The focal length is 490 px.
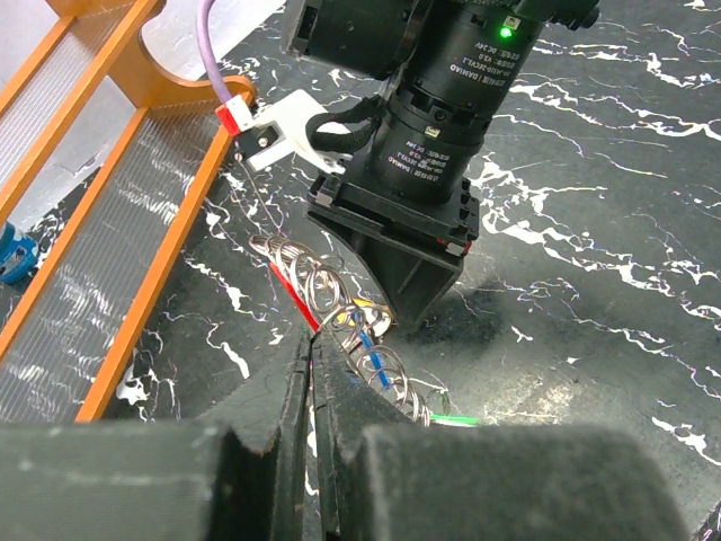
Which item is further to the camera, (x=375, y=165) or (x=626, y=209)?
(x=626, y=209)

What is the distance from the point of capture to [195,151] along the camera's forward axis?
56.9 centimetres

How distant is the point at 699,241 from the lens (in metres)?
0.338

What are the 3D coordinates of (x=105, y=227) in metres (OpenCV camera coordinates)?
(-0.300, -0.051, 0.547)

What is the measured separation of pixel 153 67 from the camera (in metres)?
0.563

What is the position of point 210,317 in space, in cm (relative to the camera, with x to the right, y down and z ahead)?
(-13.8, 4.3, 43.4)

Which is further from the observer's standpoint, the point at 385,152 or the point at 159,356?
the point at 159,356

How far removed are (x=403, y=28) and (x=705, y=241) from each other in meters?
0.255

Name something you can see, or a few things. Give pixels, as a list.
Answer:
- keyring (294, 295)

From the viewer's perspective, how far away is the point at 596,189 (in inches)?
15.04

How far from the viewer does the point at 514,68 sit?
238 mm

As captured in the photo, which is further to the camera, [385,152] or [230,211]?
[230,211]

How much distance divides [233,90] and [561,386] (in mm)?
469

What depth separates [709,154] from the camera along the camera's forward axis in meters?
0.369

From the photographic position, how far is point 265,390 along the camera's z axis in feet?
0.292

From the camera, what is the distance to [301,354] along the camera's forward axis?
0.113 m

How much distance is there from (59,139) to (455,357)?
1.197ft

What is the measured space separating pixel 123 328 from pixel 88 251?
162mm
